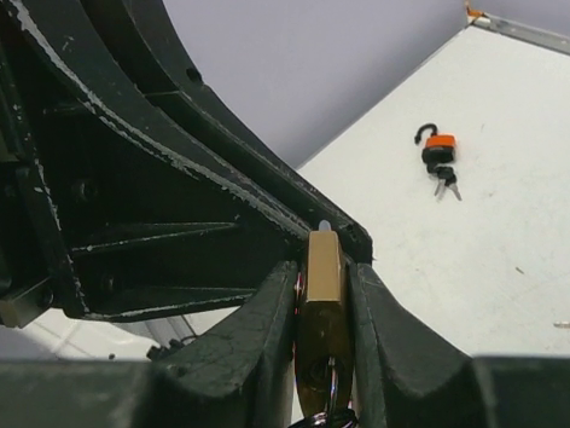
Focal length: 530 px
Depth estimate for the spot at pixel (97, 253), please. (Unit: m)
Roughly 0.153 meters from the viewpoint.
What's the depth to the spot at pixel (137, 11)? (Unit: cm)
The camera is 15.7 centimeters from the spot at pixel (137, 11).
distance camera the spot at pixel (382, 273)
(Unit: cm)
Maybe 67.4 centimeters.
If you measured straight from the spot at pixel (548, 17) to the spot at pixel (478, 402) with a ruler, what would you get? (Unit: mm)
roughly 949 millimeters
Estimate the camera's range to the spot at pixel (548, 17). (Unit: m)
0.814 meters from the camera.
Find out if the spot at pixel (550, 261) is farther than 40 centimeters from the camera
Yep
